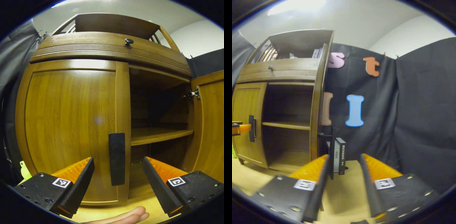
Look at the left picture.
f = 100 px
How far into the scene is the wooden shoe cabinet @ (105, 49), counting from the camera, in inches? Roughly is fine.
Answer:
Roughly 9 inches.
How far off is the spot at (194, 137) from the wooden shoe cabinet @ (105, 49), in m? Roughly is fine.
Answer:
Around 0.47 metres.
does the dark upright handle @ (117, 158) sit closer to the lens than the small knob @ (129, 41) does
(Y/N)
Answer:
Y
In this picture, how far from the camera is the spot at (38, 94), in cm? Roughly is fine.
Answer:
Depth: 18 centimetres.
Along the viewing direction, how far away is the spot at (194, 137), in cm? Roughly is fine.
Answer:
Approximately 29 centimetres.
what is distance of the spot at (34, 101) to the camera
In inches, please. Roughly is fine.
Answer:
Roughly 7 inches.
